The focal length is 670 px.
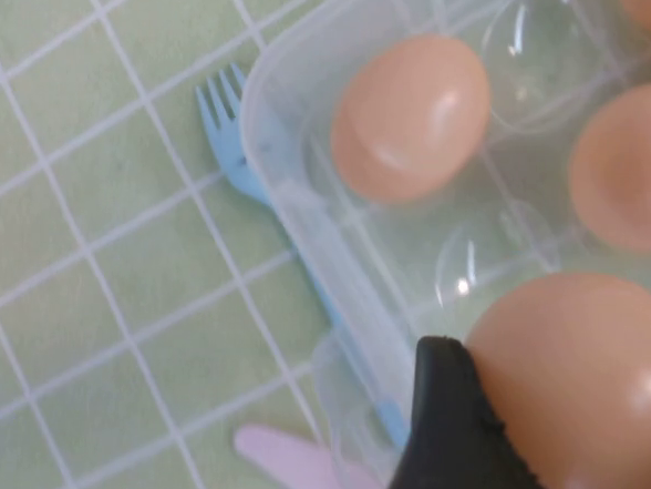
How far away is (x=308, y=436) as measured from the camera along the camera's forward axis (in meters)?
0.244

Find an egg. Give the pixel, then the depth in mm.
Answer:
(598, 387), 101 mm

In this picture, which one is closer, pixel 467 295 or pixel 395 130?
pixel 395 130

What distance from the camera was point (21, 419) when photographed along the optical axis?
0.906 feet

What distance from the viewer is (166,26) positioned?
0.270 m

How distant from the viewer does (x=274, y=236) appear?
253 millimetres

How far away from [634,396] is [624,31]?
0.162m

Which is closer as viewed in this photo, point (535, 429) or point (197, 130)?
point (535, 429)

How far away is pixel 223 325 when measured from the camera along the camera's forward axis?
256 mm

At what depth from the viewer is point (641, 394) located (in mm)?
100

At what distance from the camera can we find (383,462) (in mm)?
237

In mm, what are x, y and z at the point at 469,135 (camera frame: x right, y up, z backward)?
(43, 32, -200)

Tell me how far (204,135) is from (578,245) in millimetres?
143

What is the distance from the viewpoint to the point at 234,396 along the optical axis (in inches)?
9.98

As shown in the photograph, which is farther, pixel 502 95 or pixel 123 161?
pixel 123 161

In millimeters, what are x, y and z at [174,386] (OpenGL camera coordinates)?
(-58, -55, -260)

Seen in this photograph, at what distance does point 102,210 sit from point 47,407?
0.270ft

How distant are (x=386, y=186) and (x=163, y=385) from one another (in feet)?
0.398
